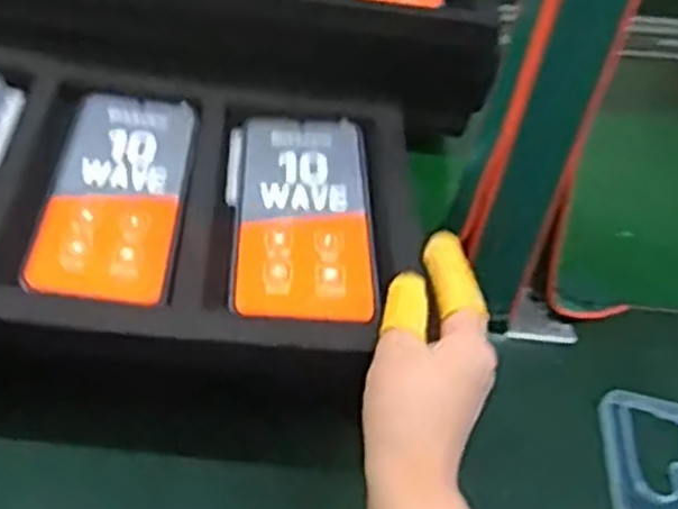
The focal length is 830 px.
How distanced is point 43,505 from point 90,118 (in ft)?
0.775

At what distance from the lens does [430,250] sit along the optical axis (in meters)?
0.459

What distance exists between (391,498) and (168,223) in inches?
7.60

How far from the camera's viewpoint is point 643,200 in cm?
89.1

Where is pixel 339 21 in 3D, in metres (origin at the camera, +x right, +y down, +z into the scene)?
(-0.002, -0.185, 0.648)

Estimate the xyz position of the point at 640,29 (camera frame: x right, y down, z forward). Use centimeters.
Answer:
(33.7, -26.2, 99.3)

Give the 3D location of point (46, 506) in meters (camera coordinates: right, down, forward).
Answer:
(-0.160, 0.135, 0.445)

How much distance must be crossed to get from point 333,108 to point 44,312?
0.253 meters

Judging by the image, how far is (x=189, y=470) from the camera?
482 mm

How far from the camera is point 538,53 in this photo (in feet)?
1.465

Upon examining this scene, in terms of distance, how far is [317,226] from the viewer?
0.491 meters

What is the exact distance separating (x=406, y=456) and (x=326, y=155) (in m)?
0.212

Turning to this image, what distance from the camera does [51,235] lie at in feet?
1.461

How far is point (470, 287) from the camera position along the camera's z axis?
1.458ft

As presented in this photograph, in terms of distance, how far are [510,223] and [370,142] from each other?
0.099 m

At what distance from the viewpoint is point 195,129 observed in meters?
0.534

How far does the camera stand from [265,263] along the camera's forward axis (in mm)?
461
